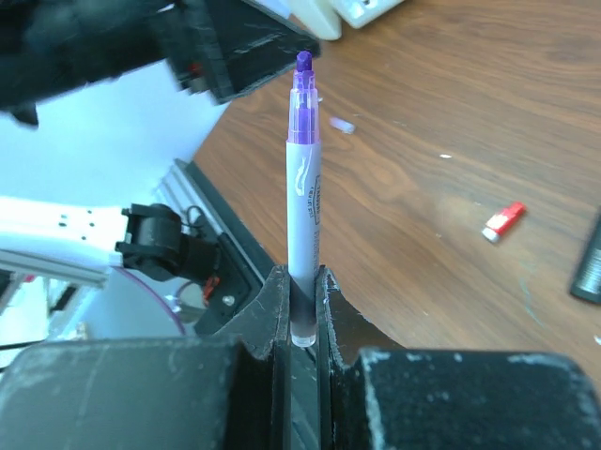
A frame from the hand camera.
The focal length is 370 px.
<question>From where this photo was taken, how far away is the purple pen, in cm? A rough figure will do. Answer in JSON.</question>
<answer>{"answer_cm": 11}</answer>
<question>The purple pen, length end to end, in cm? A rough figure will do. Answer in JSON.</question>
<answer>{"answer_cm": 10}</answer>
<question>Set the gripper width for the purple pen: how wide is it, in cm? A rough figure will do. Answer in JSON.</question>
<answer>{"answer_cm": 1}</answer>
